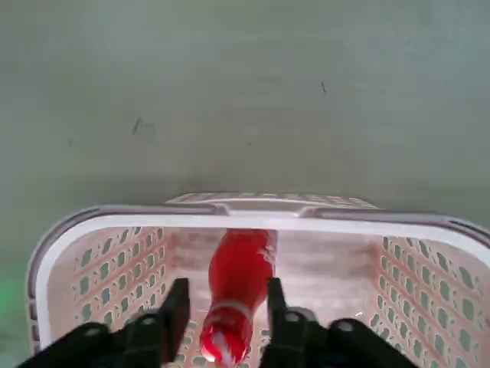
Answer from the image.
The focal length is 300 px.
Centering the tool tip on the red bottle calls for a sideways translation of 0.3 inches right.
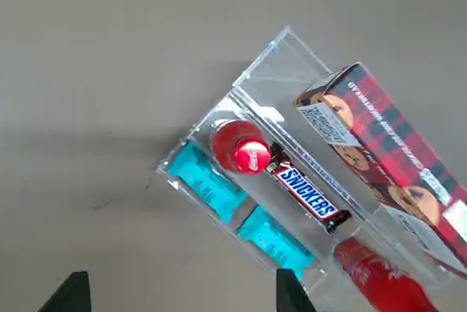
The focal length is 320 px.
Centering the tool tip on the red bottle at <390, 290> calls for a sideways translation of 7.8 inches right.
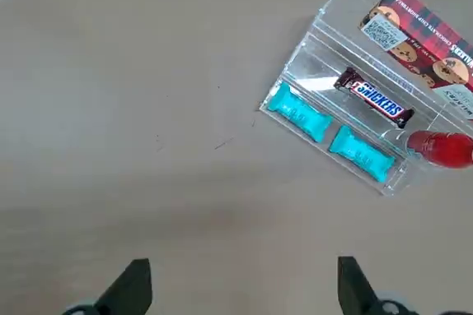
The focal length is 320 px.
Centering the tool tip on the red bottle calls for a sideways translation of 10.5 inches right.
